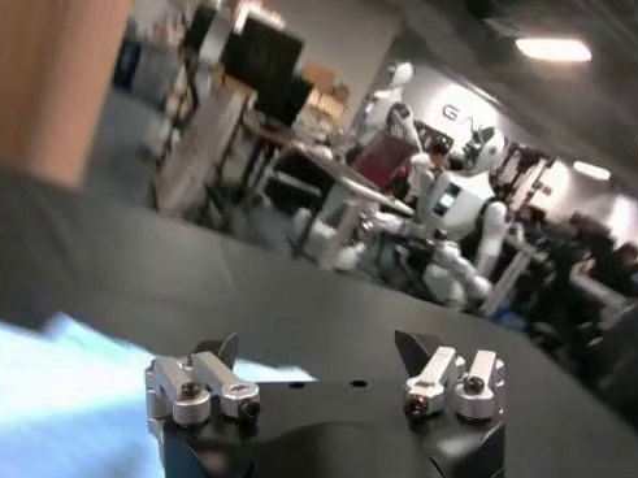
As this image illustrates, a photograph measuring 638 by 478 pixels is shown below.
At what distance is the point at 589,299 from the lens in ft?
10.092

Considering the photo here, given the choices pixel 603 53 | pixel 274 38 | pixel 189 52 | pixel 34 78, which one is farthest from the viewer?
pixel 603 53

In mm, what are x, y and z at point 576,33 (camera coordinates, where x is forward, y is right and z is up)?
(5609, 3317, 2655)

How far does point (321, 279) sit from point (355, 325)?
103 mm

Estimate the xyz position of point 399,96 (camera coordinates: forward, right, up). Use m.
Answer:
(3.010, 0.560, 0.993)

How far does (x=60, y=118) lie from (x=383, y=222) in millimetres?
1515

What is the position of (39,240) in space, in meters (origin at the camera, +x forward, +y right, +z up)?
(0.381, -0.258, -0.002)

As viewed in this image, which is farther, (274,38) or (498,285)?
(498,285)

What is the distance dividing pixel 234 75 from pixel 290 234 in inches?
59.03

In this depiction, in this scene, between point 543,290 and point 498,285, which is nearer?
point 543,290

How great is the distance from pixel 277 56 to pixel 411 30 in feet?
18.106

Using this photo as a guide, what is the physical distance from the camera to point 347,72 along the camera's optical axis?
7.055m

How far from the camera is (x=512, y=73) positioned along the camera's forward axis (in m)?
6.562

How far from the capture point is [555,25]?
572.7 centimetres

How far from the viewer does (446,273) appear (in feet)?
6.844

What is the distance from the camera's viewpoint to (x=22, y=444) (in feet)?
0.706

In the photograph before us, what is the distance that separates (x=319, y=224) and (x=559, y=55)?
5247 millimetres

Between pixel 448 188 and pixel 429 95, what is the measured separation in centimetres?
534.4

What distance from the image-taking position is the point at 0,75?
1.464 metres

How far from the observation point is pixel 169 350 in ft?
1.107

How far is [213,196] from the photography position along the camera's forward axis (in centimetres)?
248.0

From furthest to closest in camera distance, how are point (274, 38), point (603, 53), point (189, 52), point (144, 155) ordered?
1. point (603, 53)
2. point (144, 155)
3. point (189, 52)
4. point (274, 38)

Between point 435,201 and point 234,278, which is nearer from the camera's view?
point 234,278
